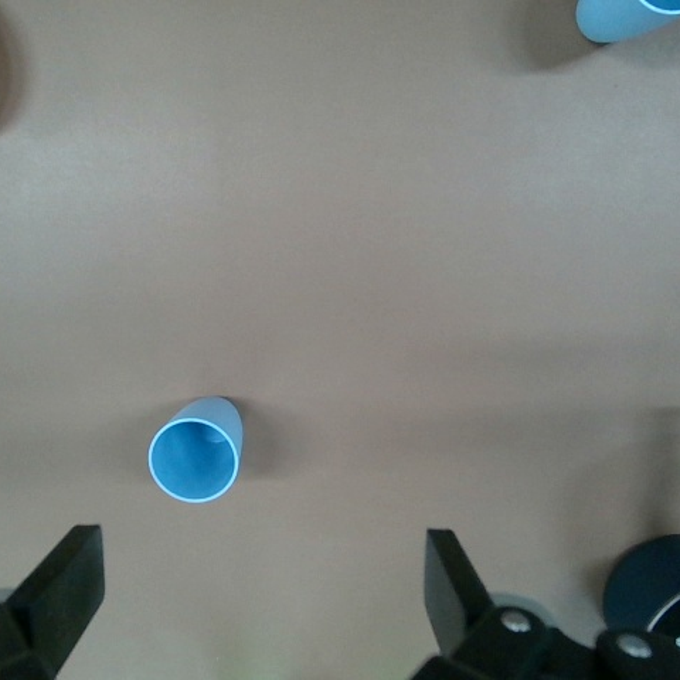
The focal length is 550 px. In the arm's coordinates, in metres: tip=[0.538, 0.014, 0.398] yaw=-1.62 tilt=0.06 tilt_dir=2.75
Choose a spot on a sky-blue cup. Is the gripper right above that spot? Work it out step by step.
Sky-blue cup: at (196, 452)
Where the gripper would land: (299, 331)
Error right in the picture ≈ -0.103 m
Error up in the picture ≈ -0.114 m
Picture right, in the arm's axes = (cos(yaw), sin(yaw)) = (cos(-1.62), sin(-1.62)) = (-0.049, -0.999)
Picture up, in the arm's axes = (-sin(yaw), cos(yaw)) = (0.999, -0.049)
Move = error right × picture right + error up × picture up = -0.103 × (-0.049, -0.999) + (-0.114) × (0.999, -0.049) = (-0.109, 0.108) m
Goal = tip + move = (0.538, 0.014) + (-0.109, 0.108) = (0.429, 0.122) m
Distance to move = √((-0.109)² + 0.108²) = 0.153 m
Lined up (within 0.02 m)? 0.153 ≥ 0.02, so no
